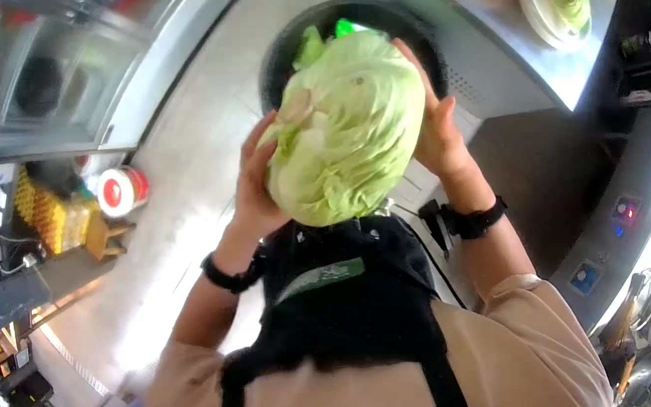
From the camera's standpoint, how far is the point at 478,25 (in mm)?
560

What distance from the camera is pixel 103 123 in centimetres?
105.7

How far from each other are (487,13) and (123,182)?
5.320 feet

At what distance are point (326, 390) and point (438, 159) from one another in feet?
0.806

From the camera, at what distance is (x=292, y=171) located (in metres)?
0.265

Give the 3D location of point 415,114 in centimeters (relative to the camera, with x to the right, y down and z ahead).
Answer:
(7.4, -7.2, 23.4)

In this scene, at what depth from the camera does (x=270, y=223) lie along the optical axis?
358mm

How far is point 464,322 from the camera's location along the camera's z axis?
265 mm

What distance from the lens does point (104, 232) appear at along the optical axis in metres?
1.403

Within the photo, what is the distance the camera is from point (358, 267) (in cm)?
40.5

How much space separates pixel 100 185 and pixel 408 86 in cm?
165.0

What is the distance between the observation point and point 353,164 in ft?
0.752

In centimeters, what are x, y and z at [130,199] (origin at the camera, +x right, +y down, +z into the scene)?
(-95.0, 0.0, 125.9)

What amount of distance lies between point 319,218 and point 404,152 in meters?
0.091

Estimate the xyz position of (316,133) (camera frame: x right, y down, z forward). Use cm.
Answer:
(-0.8, -5.8, 24.9)

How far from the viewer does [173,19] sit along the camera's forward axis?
40.45 inches
